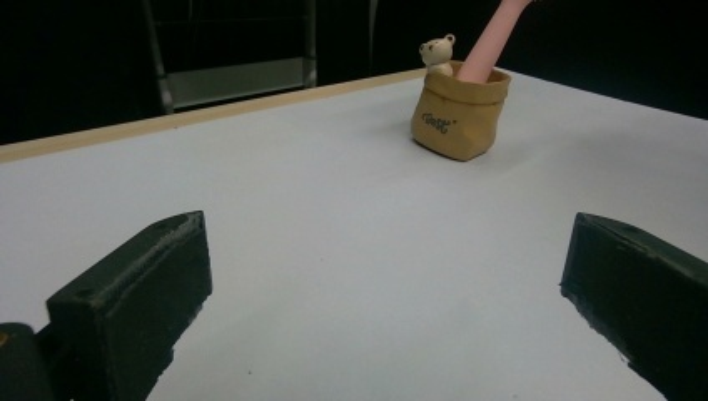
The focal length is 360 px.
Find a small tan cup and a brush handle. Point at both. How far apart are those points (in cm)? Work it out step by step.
Small tan cup: pixel (458, 109), depth ≈ 32.9 cm
Brush handle: pixel (480, 62), depth ≈ 33.0 cm
Gap in the image plane ≈ 4.8 cm
Depth gap = 33.0 - 32.9 = 0.1 cm
Straight-line distance = sqrt(gap in the image plane^2 + depth gap^2) = sqrt(4.8^2 + 0.1^2) = 4.8 cm
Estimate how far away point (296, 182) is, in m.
0.304
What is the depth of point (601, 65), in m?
0.653
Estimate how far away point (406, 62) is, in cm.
170.2
